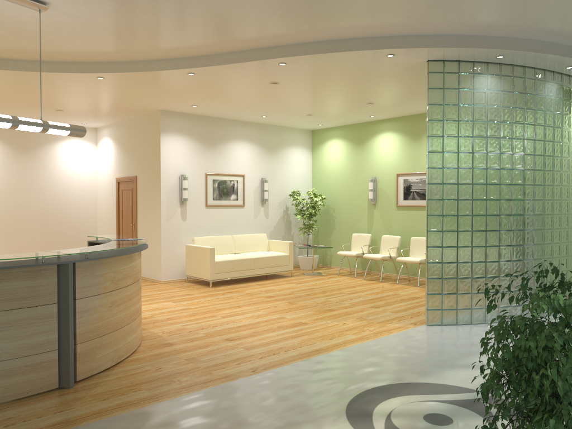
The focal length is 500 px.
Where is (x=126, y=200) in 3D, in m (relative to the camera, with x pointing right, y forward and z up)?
(-3.45, 10.73, 0.30)

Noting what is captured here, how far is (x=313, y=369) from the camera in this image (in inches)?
183

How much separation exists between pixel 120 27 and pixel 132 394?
12.6 feet

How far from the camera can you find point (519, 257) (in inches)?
257

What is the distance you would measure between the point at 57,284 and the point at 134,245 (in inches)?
38.2

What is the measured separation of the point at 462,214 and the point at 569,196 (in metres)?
1.95

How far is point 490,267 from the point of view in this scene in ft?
21.0

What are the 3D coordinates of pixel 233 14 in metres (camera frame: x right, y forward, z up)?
(-0.54, 5.10, 2.06)

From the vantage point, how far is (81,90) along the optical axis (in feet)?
25.9

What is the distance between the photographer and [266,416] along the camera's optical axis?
11.9ft

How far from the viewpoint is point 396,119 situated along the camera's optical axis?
10374 mm

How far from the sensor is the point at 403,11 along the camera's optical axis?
16.5 ft

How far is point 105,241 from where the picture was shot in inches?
245

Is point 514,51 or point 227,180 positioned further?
point 227,180

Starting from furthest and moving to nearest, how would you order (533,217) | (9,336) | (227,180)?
(227,180) > (533,217) > (9,336)

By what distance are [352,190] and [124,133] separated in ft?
17.0

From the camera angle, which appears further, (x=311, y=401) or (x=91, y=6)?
(x=91, y=6)

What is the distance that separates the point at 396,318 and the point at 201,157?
5375 millimetres

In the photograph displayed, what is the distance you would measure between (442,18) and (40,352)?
16.3 feet

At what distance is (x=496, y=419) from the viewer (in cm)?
155

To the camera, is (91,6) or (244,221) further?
(244,221)

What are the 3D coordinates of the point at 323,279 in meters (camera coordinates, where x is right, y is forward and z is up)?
(0.77, 10.15, -1.32)

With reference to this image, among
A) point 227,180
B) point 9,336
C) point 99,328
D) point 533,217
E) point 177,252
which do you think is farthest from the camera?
point 227,180
